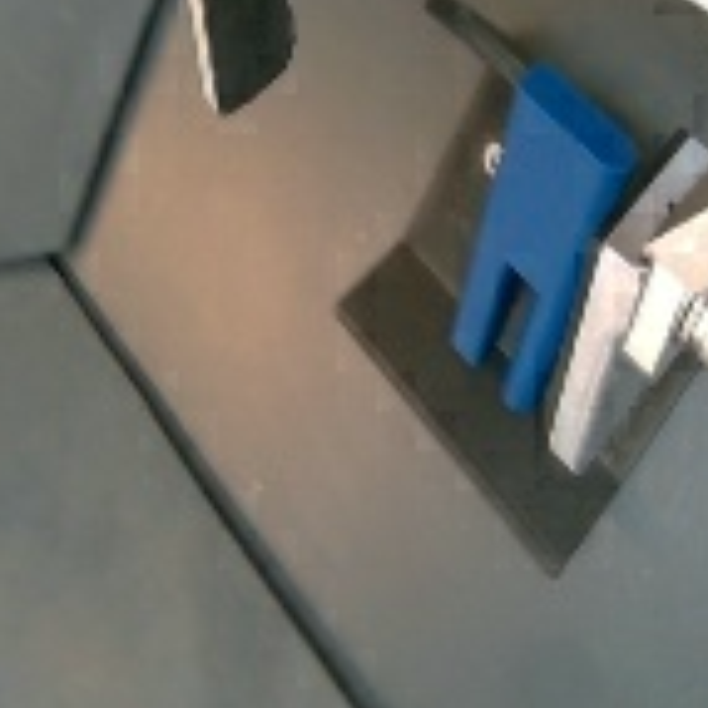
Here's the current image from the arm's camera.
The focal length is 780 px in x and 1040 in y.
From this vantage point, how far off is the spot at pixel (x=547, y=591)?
323 millimeters.
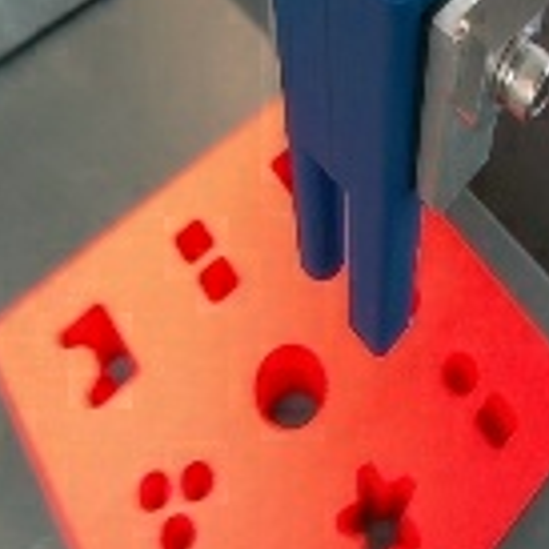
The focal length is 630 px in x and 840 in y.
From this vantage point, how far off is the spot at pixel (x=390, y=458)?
306 millimeters.
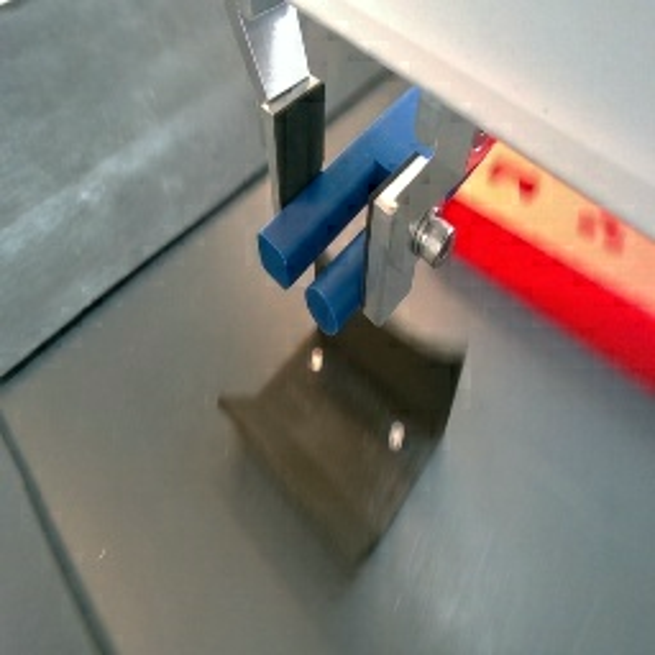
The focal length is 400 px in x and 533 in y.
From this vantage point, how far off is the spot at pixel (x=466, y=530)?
254 millimeters.
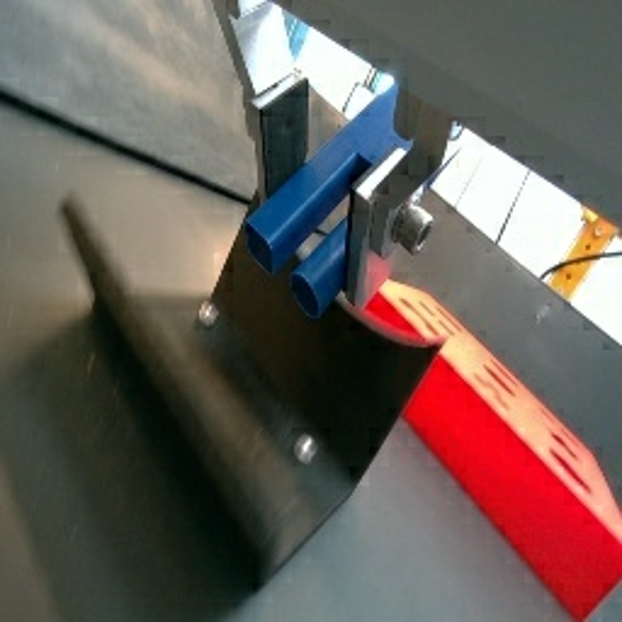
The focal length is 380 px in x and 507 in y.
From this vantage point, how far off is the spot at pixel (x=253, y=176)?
487 millimeters.
